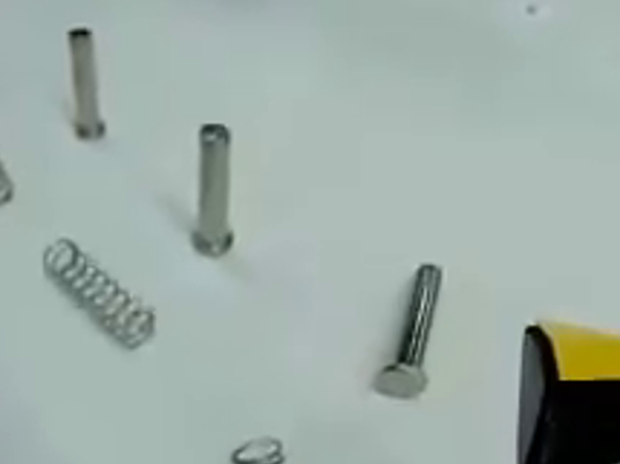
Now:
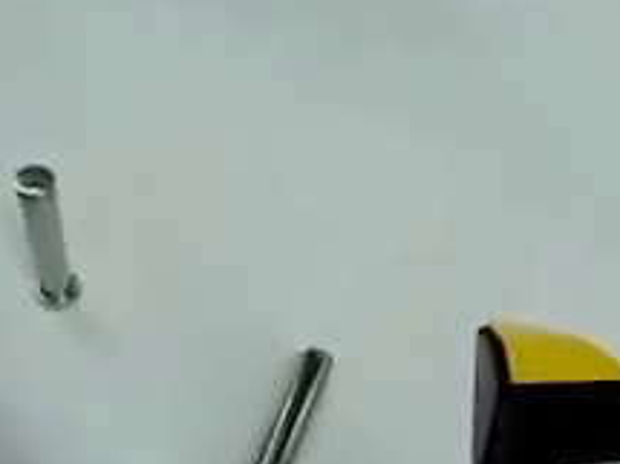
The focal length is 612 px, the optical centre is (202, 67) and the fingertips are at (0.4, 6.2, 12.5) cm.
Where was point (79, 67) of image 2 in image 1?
[192, 84]
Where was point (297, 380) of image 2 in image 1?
[417, 287]
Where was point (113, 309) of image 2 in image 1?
[260, 256]
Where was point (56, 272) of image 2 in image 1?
[217, 224]
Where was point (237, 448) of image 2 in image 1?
[378, 339]
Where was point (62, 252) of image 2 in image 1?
[224, 202]
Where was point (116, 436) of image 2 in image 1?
[278, 342]
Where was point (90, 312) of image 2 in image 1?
[242, 258]
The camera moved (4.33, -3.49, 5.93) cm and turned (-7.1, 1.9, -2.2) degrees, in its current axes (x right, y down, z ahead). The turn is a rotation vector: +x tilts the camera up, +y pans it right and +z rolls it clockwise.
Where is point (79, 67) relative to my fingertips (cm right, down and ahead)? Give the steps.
Match in image 1: (192, 84)
Lens distortion: small
With the camera's turn undone = (192, 84) rotated by (7.1, -1.9, 2.2) degrees = (172, 7)
Disparity in x = 172 - 79 = 93 px
Pixels from centre = 172 - 202 = -30 px
Depth = (focal length × move right - pixels from centre × move ahead) / disparity = (612 × 4.33 - (-30) × 5.93) / 93 = (2649.96 - (-177.9)) / 93 = 2827.86 / 93 = 30.4 cm
Right of the camera = (x - centre x) × depth / focal length = (79 - 202) × 30.4 / 612 = -6.1 cm
Down from the camera = (y - centre y) × depth / focal length = (67 - 67) × 30.4 / 612 = 0.0 cm
Offset = (right, down, depth) - fingertips = (-6.1, 0.0, 30.4) - (0.4, 6.2, 12.5) = (-6.5, -6.2, 17.9) cm
Is that point where the fingertips would close? no
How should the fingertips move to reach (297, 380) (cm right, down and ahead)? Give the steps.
Match in image 1: (417, 287)
Lens distortion: noticeable, but triangulation still works here
With the camera's turn undone = (417, 287) rotated by (7.1, -1.9, 2.2) degrees = (380, 210)
Disparity in y = 210 - 380 = -170 px
Pixels from centre = 210 - 67 = 143 px
Depth = (focal length × move down - pixels from centre × move ahead) / disparity = (612 × (-3.49) - 143 × 5.93) / (-170) = (-2135.88 - 847.99) / (-170) = -2983.87 / (-170) = 17.6 cm
Right of the camera ≈ 3.0 cm
Down from the camera ≈ 10.0 cm
Offset = (right, down, depth) - fingertips = (3.0, 10.0, 17.6) - (0.4, 6.2, 12.5) = (2.6, 3.8, 5.1) cm
Is that point where the fingertips would close? no
